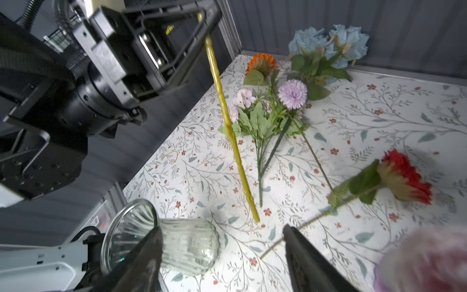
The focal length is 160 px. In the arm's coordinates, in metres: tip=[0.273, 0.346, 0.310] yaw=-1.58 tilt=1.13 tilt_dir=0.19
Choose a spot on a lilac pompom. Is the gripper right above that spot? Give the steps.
Lilac pompom: at (293, 93)
Going straight down, the gripper lands at: (282, 258)
Error right in the picture ≈ 0.093 m
Error up in the picture ≈ 0.271 m
Picture right, in the arm's axes = (cos(yaw), sin(yaw)) = (cos(-1.58), sin(-1.58)) = (-0.009, -1.000)
Picture up, in the arm's axes = (-sin(yaw), cos(yaw)) = (1.000, -0.009)
Move = error right * picture right + error up * picture up = 0.093 * (-0.009, -1.000) + 0.271 * (1.000, -0.009) = (0.270, -0.095) m
Goal = tip + move = (0.273, 0.346) + (0.270, -0.095) = (0.543, 0.251) m
Length of the move = sqrt(0.270^2 + (-0.095)^2) = 0.286 m
Lined up (within 0.02 m)? 0.286 >= 0.02, so no
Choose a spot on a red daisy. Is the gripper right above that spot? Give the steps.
Red daisy: at (404, 177)
Going straight down, the gripper lands at: (282, 258)
Error right in the picture ≈ 0.211 m
Error up in the picture ≈ 0.092 m
Picture right, in the arm's axes = (cos(yaw), sin(yaw)) = (cos(-1.58), sin(-1.58)) = (-0.009, -1.000)
Picture up, in the arm's axes = (-sin(yaw), cos(yaw)) = (1.000, -0.009)
Move = error right * picture right + error up * picture up = 0.211 * (-0.009, -1.000) + 0.092 * (1.000, -0.009) = (0.090, -0.212) m
Goal = tip + move = (0.273, 0.346) + (0.090, -0.212) = (0.363, 0.134) m
Length of the move = sqrt(0.090^2 + (-0.212)^2) = 0.230 m
Lined up (within 0.02 m)? 0.230 >= 0.02, so no
